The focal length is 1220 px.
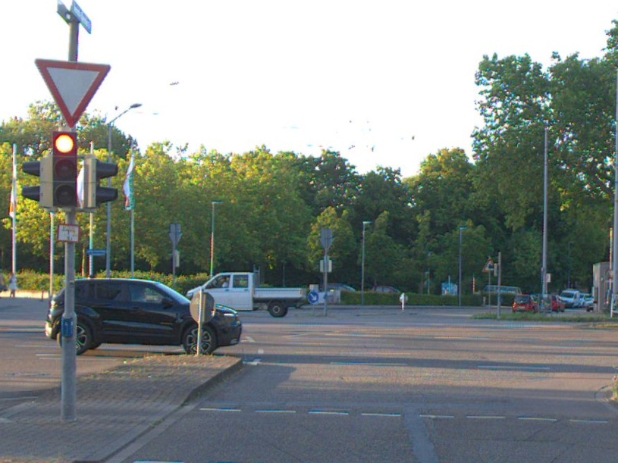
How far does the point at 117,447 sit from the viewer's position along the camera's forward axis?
1215 cm

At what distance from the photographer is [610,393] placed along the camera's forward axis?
19463 mm

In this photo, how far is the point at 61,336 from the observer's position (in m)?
26.0

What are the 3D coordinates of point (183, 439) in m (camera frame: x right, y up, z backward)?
(-1.32, -2.09, -12.99)

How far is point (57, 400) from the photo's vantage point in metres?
16.5

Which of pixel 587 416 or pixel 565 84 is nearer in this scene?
pixel 587 416

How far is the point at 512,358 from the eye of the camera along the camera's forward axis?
27.0 m

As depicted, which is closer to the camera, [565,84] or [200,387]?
[200,387]

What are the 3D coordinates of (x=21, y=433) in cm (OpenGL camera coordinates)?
(-304, -205, -1330)

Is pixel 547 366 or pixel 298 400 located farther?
pixel 547 366

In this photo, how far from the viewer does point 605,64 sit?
65.1m

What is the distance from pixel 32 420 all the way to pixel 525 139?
53.3 metres

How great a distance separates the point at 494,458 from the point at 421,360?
1409 cm

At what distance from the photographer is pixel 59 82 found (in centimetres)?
1425

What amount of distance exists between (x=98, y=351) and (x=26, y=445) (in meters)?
14.9

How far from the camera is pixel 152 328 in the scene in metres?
26.0

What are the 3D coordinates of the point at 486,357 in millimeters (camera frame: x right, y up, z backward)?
(3982, -2703, -27278)

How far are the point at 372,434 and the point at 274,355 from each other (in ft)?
44.2

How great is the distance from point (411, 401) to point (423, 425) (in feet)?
8.57

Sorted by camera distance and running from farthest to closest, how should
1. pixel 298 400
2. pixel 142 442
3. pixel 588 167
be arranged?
pixel 588 167, pixel 298 400, pixel 142 442

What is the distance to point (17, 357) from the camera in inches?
994

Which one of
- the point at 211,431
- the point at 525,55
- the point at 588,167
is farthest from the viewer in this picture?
the point at 525,55

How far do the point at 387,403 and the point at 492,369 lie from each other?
25.2 ft
